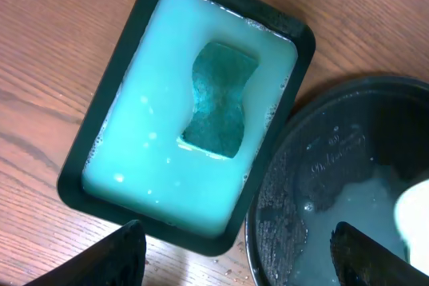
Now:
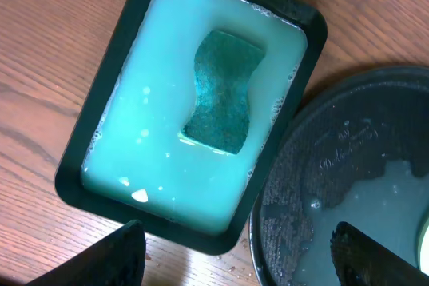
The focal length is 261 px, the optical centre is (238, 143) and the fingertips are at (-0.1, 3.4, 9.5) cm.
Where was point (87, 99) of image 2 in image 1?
[90, 106]
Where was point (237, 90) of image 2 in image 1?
[232, 98]
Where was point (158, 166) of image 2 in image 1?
[156, 170]
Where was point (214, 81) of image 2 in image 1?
[210, 89]
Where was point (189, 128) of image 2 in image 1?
[187, 133]
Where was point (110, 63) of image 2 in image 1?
[113, 72]
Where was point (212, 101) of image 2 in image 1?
[209, 108]
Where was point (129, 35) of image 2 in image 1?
[131, 46]
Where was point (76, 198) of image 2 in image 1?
[77, 201]
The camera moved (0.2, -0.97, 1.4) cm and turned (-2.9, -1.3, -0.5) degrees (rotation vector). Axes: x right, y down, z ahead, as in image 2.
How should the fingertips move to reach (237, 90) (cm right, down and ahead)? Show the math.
In image 1: (232, 98)
Lens distortion: small
Without the rotation = (232, 98) rotated by (2.9, 1.3, 0.5) degrees = (238, 84)
Disparity in y = 84 − 90 = -6 px, too small to triangulate
Depth by eye ≈ 26.8 cm
Right of the camera = (x − centre x) × depth ÷ focal length = (237 − 238) × 26.8 ÷ 261 = -0.1 cm
Down from the camera = (y − centre y) × depth ÷ focal length = (90 − 143) × 26.8 ÷ 261 = -5.4 cm
Offset = (right, down, depth) − fingertips = (-0.1, -5.4, 26.8) − (-0.1, 3.4, 9.5) = (0.0, -8.8, 17.3) cm
Would closing now pinch that exact spot? no
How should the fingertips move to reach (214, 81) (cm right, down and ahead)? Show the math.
In image 1: (210, 89)
Lens distortion: small
Without the rotation = (210, 89) rotated by (2.9, 1.3, 0.5) degrees = (216, 75)
Disparity in y = 75 − 81 = -6 px, too small to triangulate
Depth by eye ≈ 26.6 cm
Right of the camera ≈ -2.6 cm
Down from the camera ≈ -6.3 cm
Offset = (right, down, depth) − fingertips = (-2.6, -6.3, 26.6) − (-0.1, 3.4, 9.5) = (-2.5, -9.7, 17.1) cm
Would closing now pinch that exact spot? no
